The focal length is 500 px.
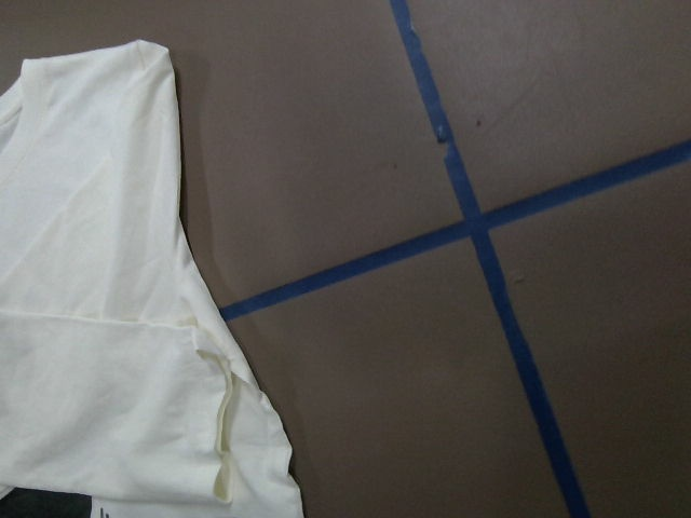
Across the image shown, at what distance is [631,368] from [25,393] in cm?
41.6

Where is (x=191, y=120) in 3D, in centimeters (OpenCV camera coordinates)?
(-11.4, -10.1, 36.7)

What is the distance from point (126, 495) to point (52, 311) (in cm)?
15.3

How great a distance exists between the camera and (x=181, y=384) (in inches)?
13.34

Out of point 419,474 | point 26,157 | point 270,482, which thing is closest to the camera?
point 419,474

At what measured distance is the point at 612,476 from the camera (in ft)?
0.804

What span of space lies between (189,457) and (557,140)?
0.298 metres

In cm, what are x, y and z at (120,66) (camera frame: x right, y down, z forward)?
(-18.0, -15.2, 39.7)

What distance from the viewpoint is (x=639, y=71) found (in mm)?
265

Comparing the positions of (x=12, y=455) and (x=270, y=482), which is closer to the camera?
(x=270, y=482)

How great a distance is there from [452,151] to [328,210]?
84 millimetres

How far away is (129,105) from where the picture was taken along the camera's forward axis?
0.368m

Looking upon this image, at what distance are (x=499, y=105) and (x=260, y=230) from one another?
16.8 centimetres

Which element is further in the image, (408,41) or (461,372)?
(408,41)

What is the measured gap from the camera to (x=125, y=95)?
14.61 inches

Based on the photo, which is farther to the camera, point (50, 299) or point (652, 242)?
point (50, 299)

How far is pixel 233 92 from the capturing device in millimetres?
356

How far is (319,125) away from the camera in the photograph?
0.328 m

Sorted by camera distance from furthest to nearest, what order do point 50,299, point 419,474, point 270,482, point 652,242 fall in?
point 50,299
point 270,482
point 419,474
point 652,242

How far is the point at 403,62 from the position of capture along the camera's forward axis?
0.312 metres

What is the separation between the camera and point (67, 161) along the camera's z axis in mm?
406

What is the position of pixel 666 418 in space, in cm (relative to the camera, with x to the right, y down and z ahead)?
(15.5, 7.8, 24.1)

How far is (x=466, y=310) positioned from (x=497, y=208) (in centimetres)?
6.0
